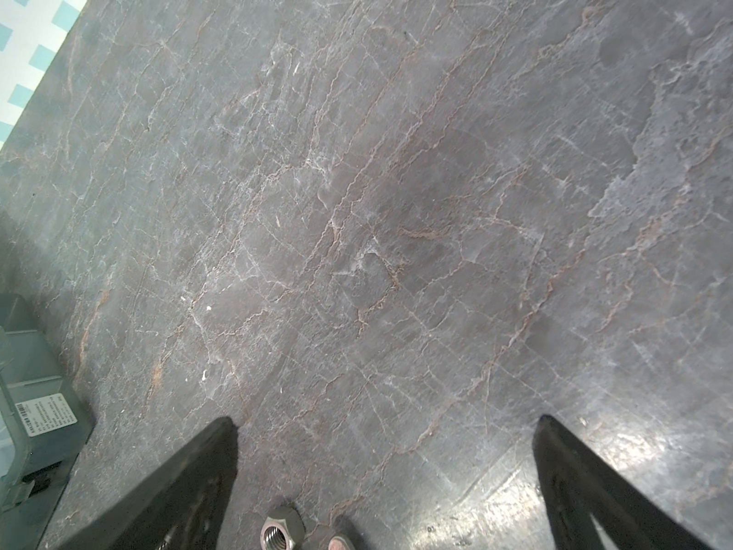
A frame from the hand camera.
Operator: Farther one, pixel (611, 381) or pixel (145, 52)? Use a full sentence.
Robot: Ranking pixel (611, 381) and pixel (145, 52) by depth, the farther comes out as pixel (145, 52).
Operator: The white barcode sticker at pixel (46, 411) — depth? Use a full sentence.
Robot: The white barcode sticker at pixel (46, 411) is at a depth of 28.2 centimetres.
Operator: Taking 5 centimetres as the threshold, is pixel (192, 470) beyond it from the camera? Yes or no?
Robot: Yes.
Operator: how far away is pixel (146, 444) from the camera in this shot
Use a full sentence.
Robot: From the viewpoint of this photo, pixel (146, 444) is 26.8 centimetres away.
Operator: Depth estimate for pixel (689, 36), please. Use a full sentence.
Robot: Pixel (689, 36) lies at roughly 12.1 centimetres from the camera.
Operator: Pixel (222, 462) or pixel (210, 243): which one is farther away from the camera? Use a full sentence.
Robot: From the camera's viewpoint, the farther of pixel (222, 462) and pixel (210, 243) is pixel (210, 243).
